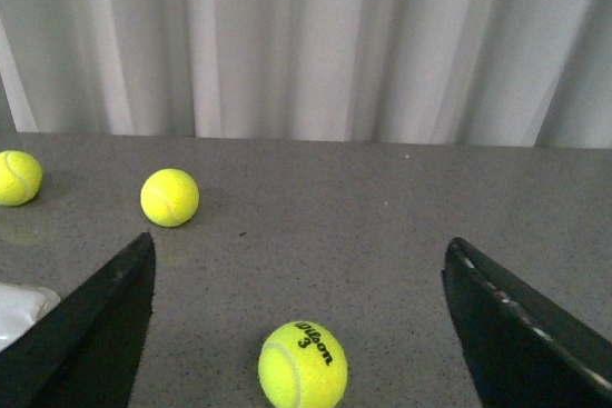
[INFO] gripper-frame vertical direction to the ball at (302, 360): down
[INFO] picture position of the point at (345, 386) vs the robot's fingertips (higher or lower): lower
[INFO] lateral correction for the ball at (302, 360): right
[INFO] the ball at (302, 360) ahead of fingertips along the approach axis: 4.9 inches
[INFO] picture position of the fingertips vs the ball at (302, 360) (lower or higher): higher
